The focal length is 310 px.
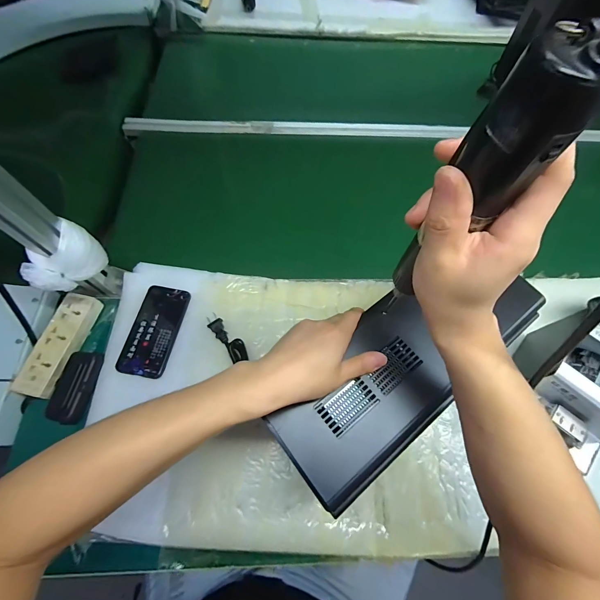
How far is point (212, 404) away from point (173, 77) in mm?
1008

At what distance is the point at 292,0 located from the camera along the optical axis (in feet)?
3.324

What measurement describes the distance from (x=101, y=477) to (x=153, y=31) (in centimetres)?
124.2

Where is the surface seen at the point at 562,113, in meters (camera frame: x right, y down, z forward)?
(0.108, -0.076, 0.122)

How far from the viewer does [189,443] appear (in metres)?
0.271

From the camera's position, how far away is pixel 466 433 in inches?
10.87

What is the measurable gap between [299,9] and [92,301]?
1.085 metres

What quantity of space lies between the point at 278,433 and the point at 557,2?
1.116m

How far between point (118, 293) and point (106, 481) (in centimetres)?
40.6

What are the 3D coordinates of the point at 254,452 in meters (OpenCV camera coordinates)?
(-0.068, 0.236, 0.491)

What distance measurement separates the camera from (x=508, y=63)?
2.835 feet

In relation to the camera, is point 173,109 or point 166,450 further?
point 173,109

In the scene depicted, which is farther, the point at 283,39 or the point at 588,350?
the point at 283,39

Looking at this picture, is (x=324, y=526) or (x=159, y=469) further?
(x=324, y=526)

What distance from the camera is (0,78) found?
869mm

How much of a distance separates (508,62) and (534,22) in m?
0.110

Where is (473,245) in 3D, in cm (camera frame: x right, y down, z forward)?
(10.6, -3.2, 18.4)

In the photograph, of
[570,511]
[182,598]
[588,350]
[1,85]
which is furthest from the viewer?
[1,85]

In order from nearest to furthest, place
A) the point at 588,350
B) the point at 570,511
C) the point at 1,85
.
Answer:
the point at 570,511, the point at 588,350, the point at 1,85

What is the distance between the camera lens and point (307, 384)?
0.297 metres

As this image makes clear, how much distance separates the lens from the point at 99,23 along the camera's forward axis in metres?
1.081

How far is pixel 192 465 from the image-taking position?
48.8 cm

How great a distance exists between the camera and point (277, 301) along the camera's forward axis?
589 mm
